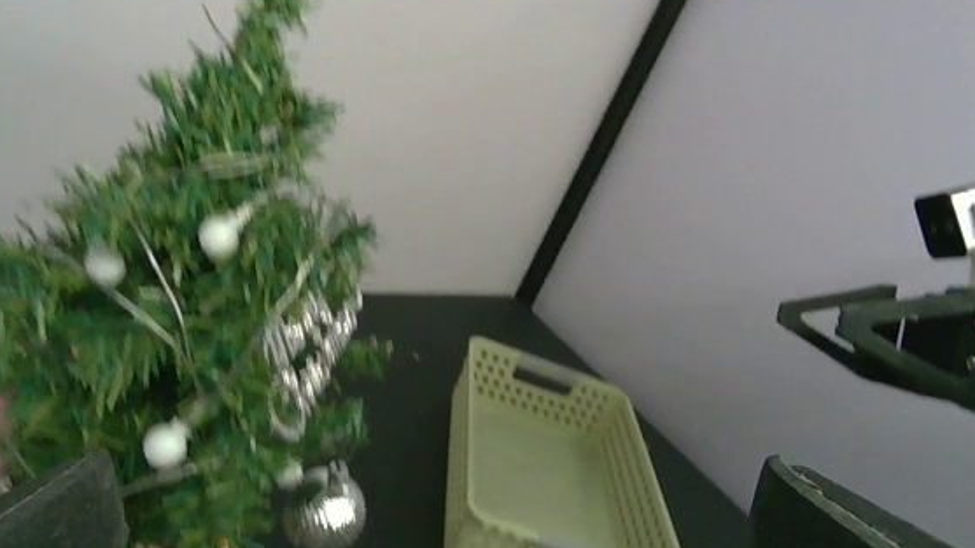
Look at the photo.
**the silver glitter ball at column 324, row 526, width**
4.5 cm.

**Can you tell me whether the white bead at column 165, row 440 or the pale yellow perforated basket at column 559, row 522 is closer to the camera?**
The white bead.

**How far do you reckon the silver glitter ball at column 324, row 526 is from the pale yellow perforated basket at column 559, row 522?**
41.0 cm.

**Find the distance between the silver glitter ball at column 324, row 526 and the camera.**
37.8 cm.

